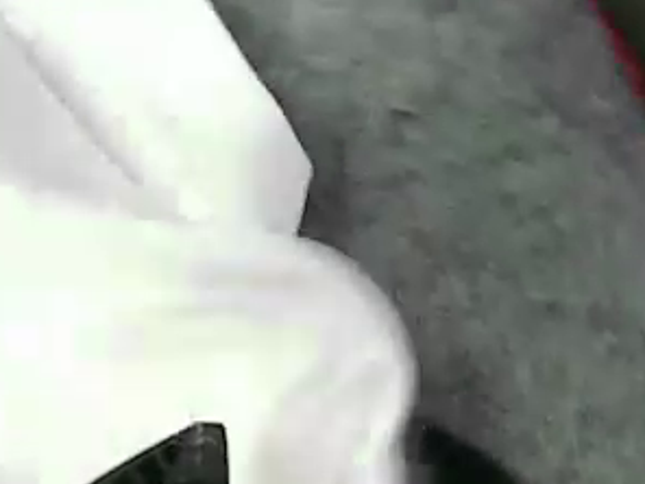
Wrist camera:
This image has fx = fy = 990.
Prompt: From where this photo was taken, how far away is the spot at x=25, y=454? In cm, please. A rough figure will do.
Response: 17 cm

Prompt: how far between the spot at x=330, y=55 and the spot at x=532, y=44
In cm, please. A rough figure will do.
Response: 4 cm

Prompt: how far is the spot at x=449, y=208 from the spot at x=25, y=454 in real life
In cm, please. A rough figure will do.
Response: 9 cm

